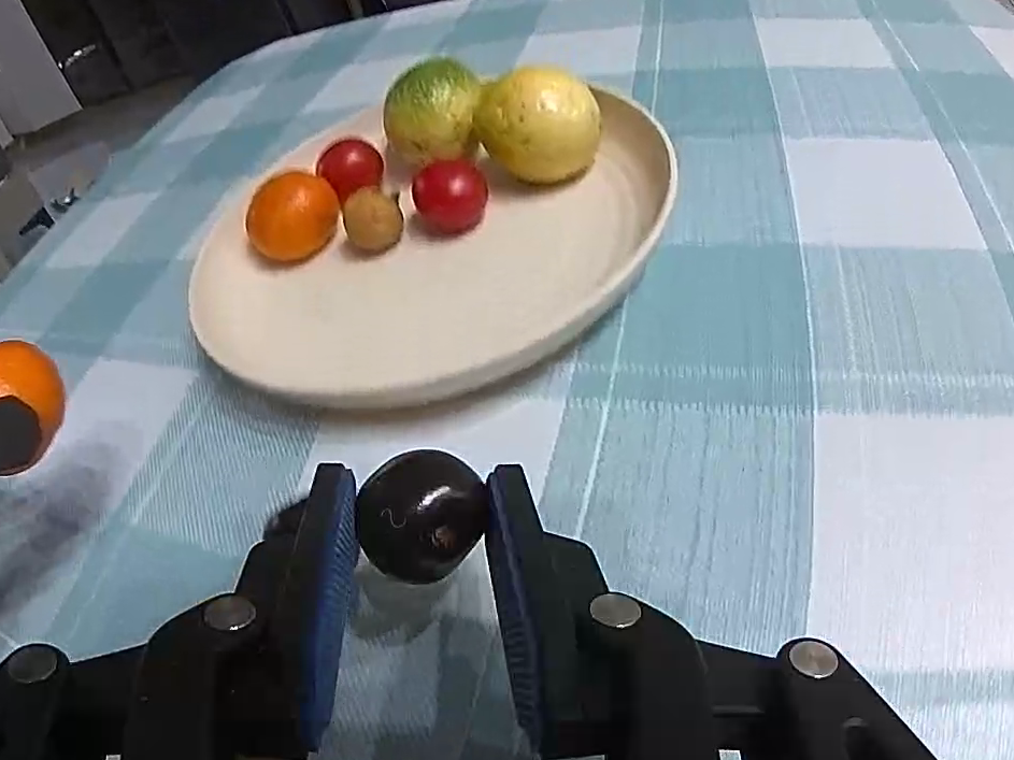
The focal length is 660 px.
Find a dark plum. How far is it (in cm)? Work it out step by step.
Position in the image: (422, 518)
Opposite edges: (372, 566), (467, 464)
Apparent size = √((467 − 372)² + (566 − 464)²) = 139 px
True size ≈ 2.6 cm
Depth = focal length × true size ÷ apparent size = 660 × 2.6 ÷ 139 = 12.3 cm
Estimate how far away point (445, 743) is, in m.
0.132
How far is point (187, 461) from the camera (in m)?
0.228
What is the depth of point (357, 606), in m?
0.166
